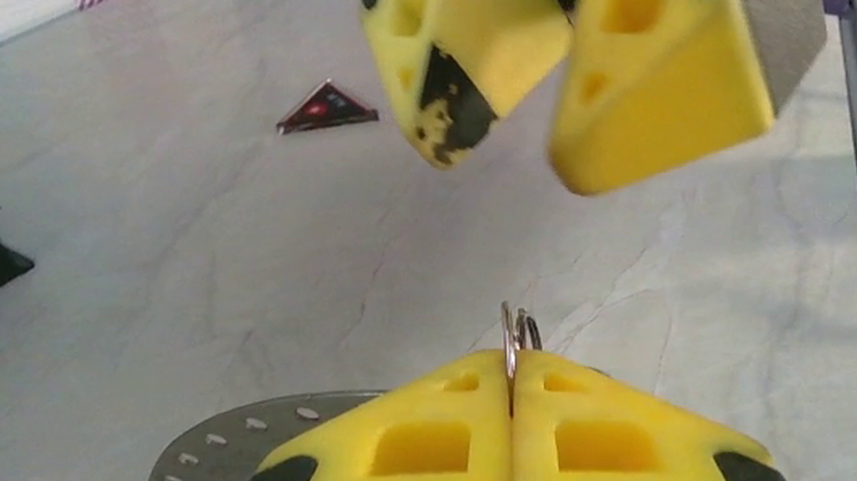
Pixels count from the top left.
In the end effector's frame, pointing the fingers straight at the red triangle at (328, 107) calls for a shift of 12.8 cm to the left and 10.0 cm down.
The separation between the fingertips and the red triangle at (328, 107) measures 38.9 cm.
